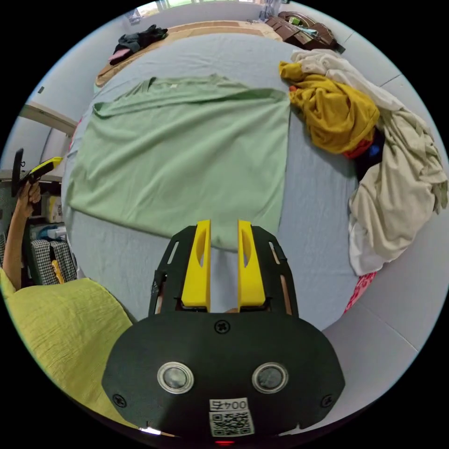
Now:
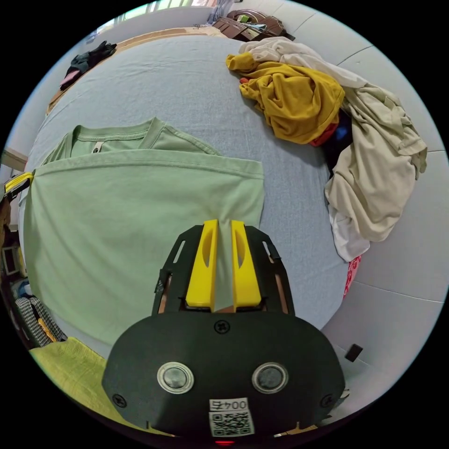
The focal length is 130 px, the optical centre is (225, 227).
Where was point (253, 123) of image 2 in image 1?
[295, 128]
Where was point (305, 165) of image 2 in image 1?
[335, 173]
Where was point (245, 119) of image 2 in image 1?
[288, 123]
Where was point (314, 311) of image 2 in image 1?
[314, 310]
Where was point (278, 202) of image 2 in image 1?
[303, 199]
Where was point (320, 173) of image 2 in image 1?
[348, 183]
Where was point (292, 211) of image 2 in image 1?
[314, 209]
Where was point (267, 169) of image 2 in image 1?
[299, 169]
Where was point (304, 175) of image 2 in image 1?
[332, 181]
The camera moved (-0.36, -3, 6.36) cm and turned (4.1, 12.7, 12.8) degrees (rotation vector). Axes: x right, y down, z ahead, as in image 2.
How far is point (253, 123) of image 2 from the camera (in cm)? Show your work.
Same point in image 1: (295, 128)
Lens distortion: too large to triangulate
Depth by eye: about 24.4 cm
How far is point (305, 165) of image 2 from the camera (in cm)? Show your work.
Same point in image 1: (335, 173)
Lens distortion: too large to triangulate
Depth by eye: about 28.1 cm
